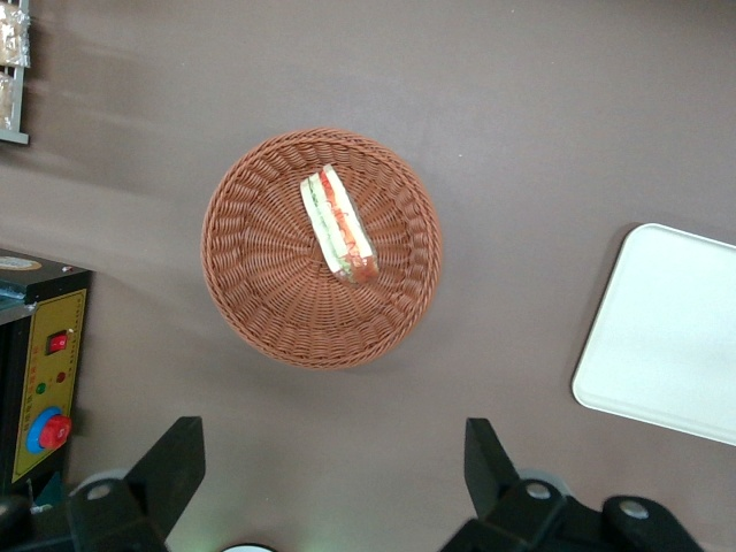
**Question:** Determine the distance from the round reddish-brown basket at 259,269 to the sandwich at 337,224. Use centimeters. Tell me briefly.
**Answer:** Roughly 15.7 cm in a straight line.

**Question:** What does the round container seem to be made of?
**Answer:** It seems to be made of woven wicker or a similar wicker-like material.

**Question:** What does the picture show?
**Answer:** A wrapped sandwich sits in a round woven basket on a grey surface, with a white tray to the right, a black and yellow machine to the left, and black gripper parts at the bottom.

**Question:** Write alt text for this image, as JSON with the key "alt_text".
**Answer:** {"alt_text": "Top-down view of a sandwich in a round woven basket on a grey surface, between a control panel and a white tray"}

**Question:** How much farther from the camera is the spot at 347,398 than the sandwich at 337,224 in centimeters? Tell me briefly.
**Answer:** 14.4 cm more distance.

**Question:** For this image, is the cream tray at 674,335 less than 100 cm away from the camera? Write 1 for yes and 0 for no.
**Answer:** 1

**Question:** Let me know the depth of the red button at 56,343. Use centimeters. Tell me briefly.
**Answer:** 55.9 cm, roughly.

